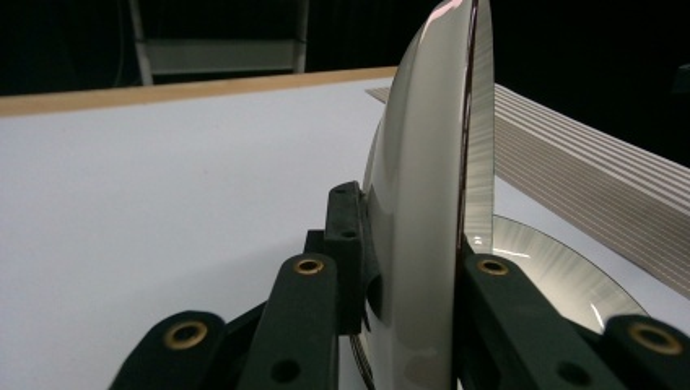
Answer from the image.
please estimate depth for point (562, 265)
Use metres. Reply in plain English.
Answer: Point (562, 265) is at a depth of 0.247 m.
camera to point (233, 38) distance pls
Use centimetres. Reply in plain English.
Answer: The distance between the lens and point (233, 38) is 162.5 cm.
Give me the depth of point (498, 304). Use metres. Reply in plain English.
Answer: Point (498, 304) sits 0.061 m from the camera.
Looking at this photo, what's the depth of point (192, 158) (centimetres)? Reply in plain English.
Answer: Seen from the camera, point (192, 158) lies at a depth of 33.2 cm.
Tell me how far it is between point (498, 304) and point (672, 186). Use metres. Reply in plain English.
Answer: The straight-line distance between point (498, 304) and point (672, 186) is 0.532 m.
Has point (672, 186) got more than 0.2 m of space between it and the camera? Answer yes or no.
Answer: Yes.
